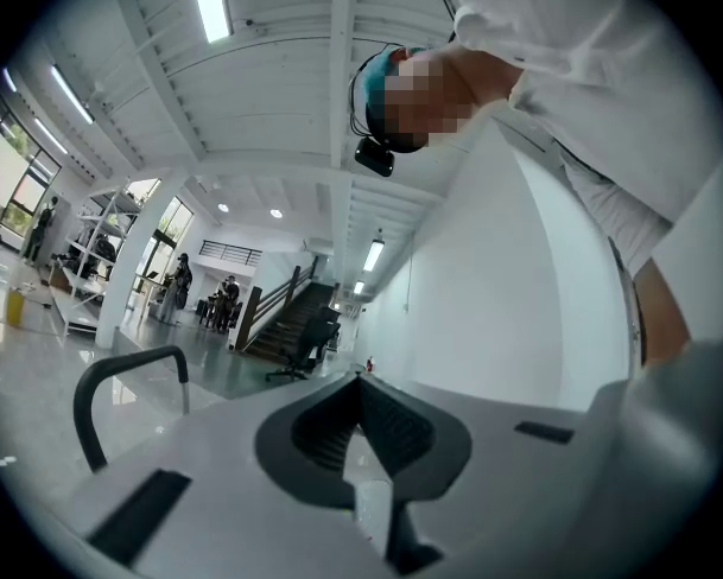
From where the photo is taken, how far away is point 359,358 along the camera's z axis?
4.324m

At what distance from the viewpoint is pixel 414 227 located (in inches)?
101.55

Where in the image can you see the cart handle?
(124, 368)

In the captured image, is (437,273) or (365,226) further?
(365,226)

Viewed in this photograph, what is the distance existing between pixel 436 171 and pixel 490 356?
1791mm

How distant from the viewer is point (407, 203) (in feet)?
7.074

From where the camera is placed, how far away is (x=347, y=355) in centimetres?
473.8

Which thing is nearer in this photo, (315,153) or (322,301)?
(315,153)

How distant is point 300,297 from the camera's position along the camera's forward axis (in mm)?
4364

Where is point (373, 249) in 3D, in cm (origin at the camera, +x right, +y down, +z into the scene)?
(19.0, -63.7, 280.9)

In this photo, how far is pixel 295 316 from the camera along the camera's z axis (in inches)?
159.15

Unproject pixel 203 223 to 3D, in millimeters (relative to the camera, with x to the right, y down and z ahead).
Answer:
(-4973, -2055, 4354)

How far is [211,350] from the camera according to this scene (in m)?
2.159

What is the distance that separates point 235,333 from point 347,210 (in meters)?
2.778

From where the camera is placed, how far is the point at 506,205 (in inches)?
33.92

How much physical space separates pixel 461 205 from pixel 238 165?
8.139 ft

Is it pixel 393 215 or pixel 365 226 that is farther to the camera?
pixel 365 226

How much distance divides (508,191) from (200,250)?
6993mm
